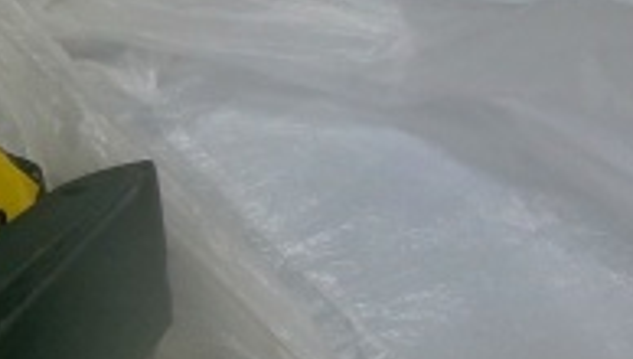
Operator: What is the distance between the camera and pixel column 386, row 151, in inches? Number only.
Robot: 10.2
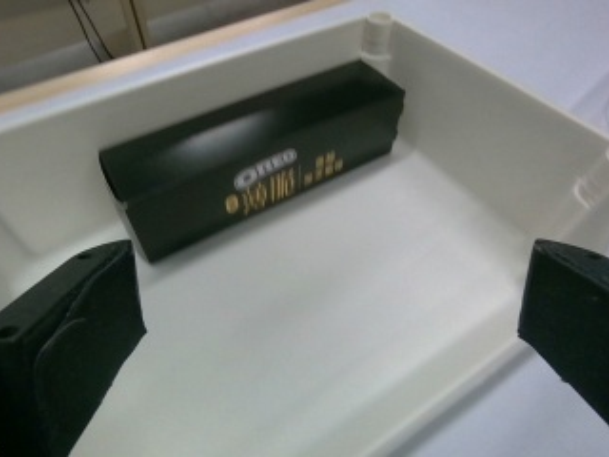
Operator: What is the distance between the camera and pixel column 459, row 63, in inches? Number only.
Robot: 9.7
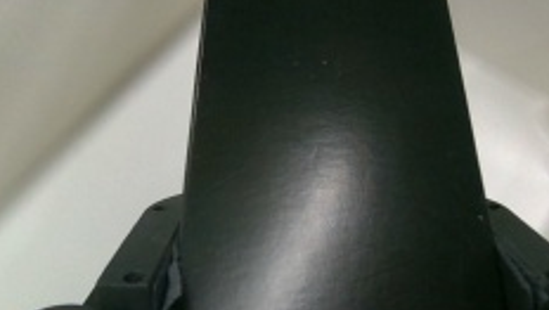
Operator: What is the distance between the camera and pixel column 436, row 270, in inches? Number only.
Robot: 3.3
